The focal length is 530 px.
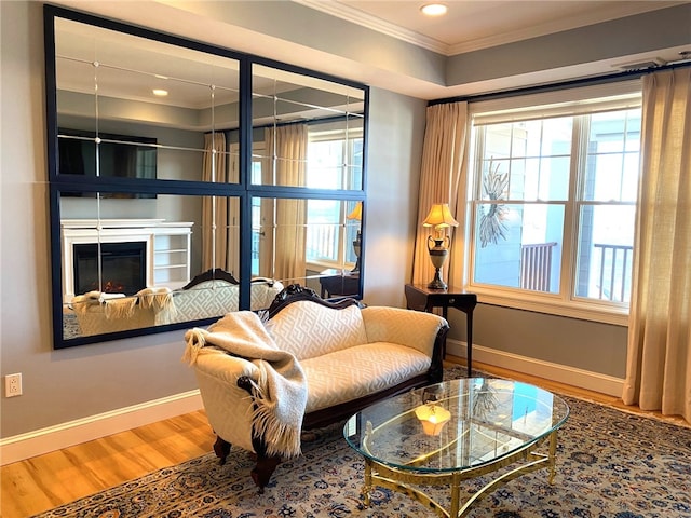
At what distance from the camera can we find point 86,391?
9.87ft

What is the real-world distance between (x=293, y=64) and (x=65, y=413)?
2.69 meters

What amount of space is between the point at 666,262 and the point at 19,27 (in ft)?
13.4

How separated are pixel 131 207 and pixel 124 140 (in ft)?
1.27

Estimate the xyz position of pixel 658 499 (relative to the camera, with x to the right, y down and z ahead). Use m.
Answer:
(1.49, 1.15, 2.53)

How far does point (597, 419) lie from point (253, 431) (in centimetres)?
233

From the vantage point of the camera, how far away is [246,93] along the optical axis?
3537 millimetres

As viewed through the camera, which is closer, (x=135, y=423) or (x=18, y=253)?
(x=18, y=253)

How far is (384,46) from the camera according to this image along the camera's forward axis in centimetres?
381

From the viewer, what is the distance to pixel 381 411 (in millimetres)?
2613

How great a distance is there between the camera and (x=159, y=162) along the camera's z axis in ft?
10.6

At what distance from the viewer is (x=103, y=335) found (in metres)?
3.05

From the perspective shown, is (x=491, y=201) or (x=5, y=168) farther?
(x=491, y=201)

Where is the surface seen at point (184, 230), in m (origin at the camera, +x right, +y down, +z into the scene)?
(-1.03, -0.18, 3.36)

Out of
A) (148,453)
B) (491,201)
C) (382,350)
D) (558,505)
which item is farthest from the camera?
(491,201)

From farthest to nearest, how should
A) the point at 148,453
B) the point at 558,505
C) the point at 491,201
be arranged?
the point at 491,201, the point at 148,453, the point at 558,505

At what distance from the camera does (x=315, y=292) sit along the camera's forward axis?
12.7 ft

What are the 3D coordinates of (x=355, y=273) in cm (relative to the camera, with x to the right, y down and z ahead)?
(9, 12, 450)

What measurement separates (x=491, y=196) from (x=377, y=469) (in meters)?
3.14

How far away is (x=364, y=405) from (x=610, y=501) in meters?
1.29

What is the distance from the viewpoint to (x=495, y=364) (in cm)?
462

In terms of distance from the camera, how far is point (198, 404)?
3.53m

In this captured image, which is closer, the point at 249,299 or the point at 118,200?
the point at 118,200
